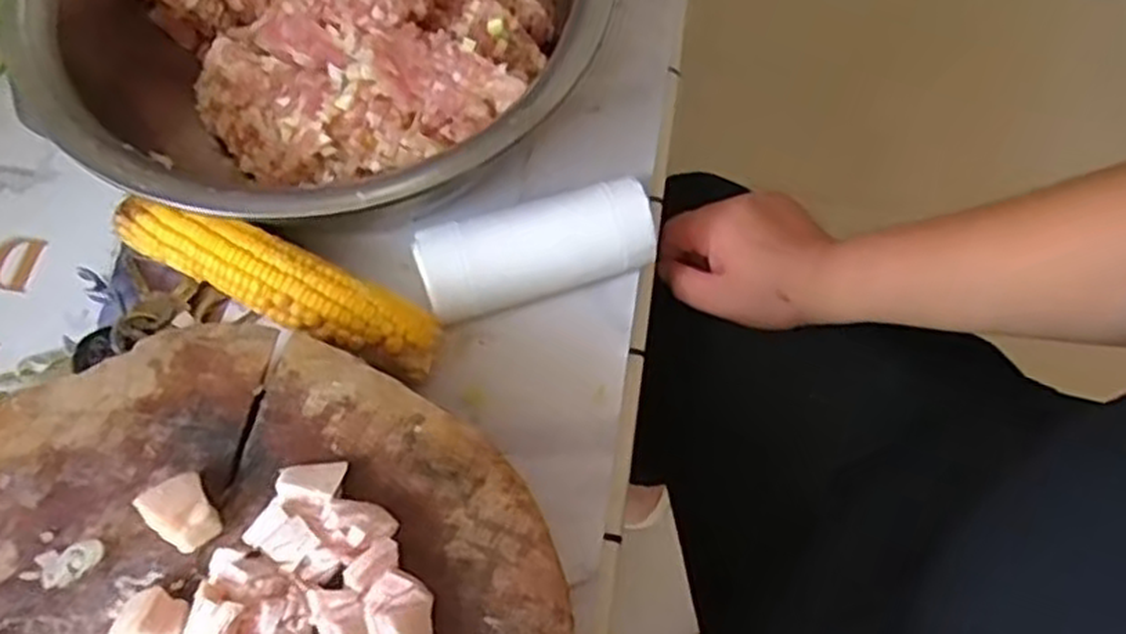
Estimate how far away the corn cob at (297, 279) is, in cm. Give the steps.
Edge pixels: (121, 203), (435, 356)
Actual size ≈ 18.2 cm
Apparent size = √((435 - 121)² + (356 - 203)²) = 349 px
Focal length ≈ 840 px
Distance from the camera = focal length · actual size / apparent size = 840 · 18.2 / 349 = 43.8 cm
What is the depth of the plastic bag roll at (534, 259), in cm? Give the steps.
Edge pixels: (422, 280), (653, 221)
Actual size ≈ 12.9 cm
Apparent size = √((653 - 422)² + (280 - 221)²) = 238 px
Distance from the camera = focal length · actual size / apparent size = 840 · 12.9 / 238 = 45.5 cm
